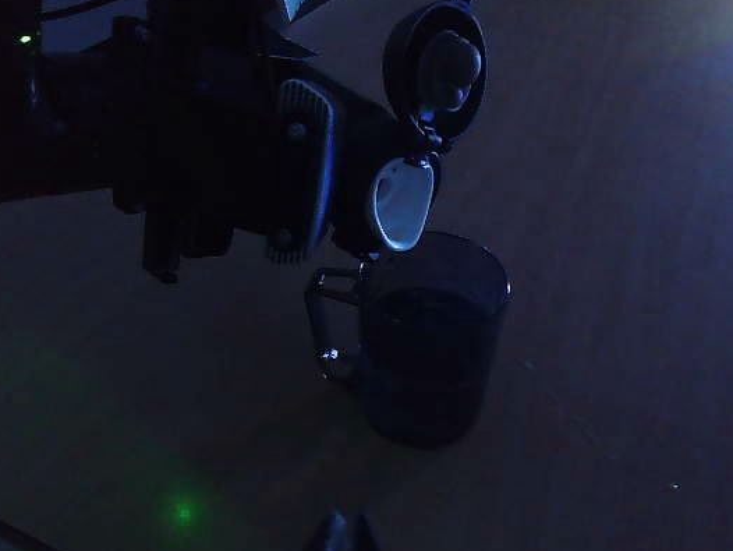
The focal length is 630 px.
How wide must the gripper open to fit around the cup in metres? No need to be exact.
0.11 metres
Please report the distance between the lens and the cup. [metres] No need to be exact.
It's 0.35 metres away.
